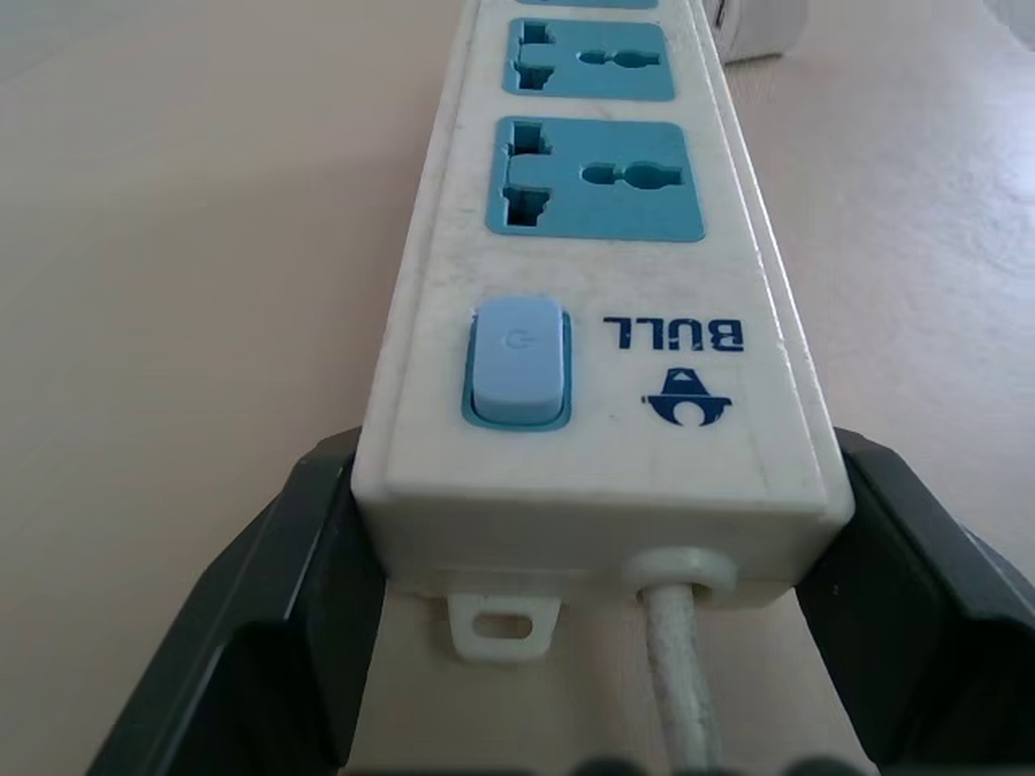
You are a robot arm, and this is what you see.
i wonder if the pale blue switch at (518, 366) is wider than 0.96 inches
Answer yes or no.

no

